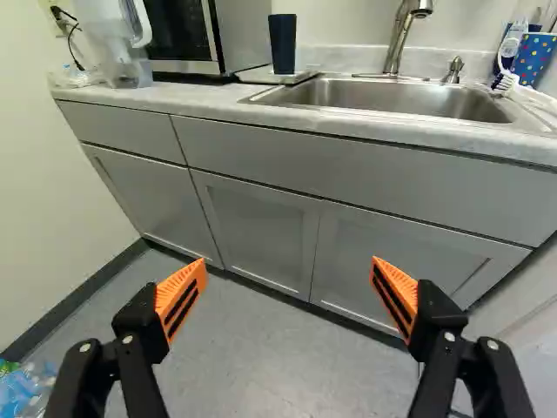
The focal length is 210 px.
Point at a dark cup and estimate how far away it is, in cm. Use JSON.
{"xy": [281, 23], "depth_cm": 60.5}
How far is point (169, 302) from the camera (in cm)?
12.7
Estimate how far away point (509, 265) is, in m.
0.451
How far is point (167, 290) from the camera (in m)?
0.136
